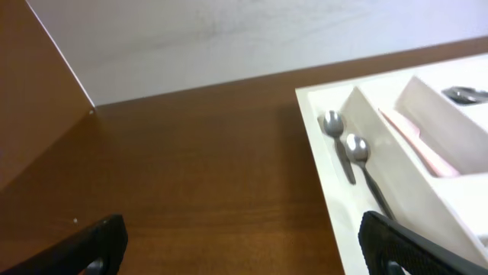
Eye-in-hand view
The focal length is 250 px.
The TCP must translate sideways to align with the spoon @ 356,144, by one hundred forty-nine millimetres right.
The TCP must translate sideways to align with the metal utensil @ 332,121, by one hundred thirty-one millimetres right.
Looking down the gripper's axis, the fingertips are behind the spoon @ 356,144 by two hundred twenty-two millimetres.
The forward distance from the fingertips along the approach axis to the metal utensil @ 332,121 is two hundred seventy-three millimetres.
